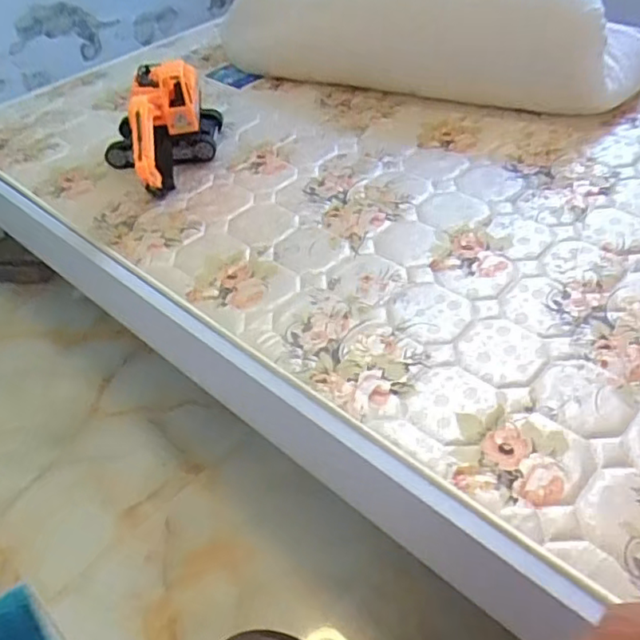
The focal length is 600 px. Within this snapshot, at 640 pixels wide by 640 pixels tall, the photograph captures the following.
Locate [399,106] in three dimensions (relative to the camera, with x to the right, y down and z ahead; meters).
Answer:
(0.202, -0.544, 1.534)

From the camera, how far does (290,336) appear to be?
93.2 cm

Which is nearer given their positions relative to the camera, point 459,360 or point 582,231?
point 459,360

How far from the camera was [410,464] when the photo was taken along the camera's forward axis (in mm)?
745

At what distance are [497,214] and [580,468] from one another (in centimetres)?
55.4

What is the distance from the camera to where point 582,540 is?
0.66 m

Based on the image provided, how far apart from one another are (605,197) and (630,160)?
5.86 inches

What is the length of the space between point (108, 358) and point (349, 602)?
82.8 cm

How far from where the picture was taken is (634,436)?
76.4 centimetres

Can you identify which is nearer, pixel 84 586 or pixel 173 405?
pixel 84 586

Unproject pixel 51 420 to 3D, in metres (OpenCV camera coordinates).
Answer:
(-0.656, 0.247, 1.472)

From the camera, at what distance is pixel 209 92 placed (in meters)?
1.48

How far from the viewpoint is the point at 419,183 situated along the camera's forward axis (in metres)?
1.23

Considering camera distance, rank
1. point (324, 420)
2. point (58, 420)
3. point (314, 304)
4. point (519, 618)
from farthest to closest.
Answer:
point (58, 420) → point (314, 304) → point (324, 420) → point (519, 618)

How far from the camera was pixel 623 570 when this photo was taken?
63.7 centimetres

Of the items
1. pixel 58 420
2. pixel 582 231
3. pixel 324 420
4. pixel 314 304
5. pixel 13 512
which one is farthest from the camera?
pixel 58 420

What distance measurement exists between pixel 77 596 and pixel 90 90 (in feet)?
3.97

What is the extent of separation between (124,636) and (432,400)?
0.70 m

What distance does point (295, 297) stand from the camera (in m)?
1.00

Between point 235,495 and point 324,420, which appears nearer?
point 324,420

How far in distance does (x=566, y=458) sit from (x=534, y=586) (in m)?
0.17

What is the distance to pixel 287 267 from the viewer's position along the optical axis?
105.9 cm

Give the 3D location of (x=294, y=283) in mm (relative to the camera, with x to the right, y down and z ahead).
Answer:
(-43, -62, 1029)
